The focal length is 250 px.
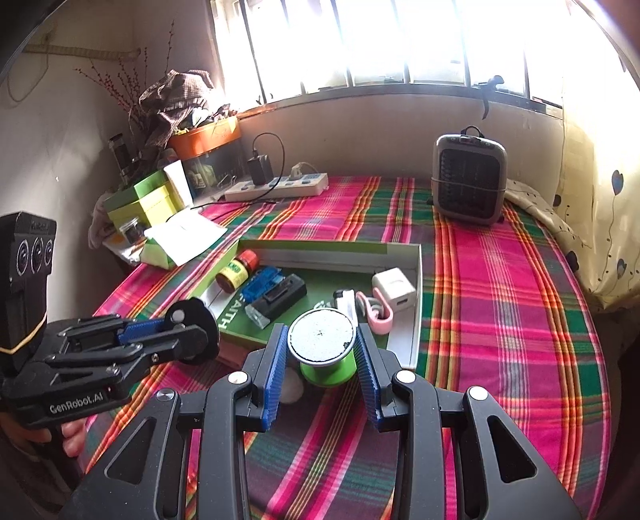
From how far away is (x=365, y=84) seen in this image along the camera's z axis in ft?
1.535

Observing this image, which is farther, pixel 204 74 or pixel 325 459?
pixel 204 74

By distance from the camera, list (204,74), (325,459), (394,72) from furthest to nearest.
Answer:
1. (204,74)
2. (394,72)
3. (325,459)

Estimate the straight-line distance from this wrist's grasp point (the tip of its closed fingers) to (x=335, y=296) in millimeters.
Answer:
130

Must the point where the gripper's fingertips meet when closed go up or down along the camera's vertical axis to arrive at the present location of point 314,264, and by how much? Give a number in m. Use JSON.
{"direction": "up", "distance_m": 0.042}

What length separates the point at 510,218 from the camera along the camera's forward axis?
1.078ft

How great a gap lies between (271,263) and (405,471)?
0.309m

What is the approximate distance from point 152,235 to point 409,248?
0.402 meters

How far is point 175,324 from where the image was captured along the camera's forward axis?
0.148 m

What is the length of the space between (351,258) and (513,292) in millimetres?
204

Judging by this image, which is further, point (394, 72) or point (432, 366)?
point (394, 72)

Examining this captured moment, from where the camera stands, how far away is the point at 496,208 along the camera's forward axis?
0.946ft

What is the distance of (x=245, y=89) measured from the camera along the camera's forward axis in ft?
1.984

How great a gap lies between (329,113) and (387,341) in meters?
0.571

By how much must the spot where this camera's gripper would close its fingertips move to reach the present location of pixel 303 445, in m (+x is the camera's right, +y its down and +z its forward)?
(-0.012, 0.097, 0.023)

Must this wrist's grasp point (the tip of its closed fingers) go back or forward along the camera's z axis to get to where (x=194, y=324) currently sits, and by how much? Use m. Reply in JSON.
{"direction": "forward", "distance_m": 0.021}

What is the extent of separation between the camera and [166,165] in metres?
0.609

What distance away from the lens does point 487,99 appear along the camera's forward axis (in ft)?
1.073

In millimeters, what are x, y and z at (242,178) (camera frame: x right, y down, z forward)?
(-251, -296, 747)

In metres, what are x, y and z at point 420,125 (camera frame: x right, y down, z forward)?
(0.229, -0.320, 0.450)

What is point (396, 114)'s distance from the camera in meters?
0.464

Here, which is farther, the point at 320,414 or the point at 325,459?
the point at 320,414

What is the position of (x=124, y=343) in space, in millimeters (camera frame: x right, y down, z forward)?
(-137, 53, 127)

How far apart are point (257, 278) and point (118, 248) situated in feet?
1.961

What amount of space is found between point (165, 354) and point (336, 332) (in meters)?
0.100

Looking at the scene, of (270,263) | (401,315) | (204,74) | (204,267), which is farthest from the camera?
(204,74)

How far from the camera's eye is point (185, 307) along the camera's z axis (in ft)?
0.499
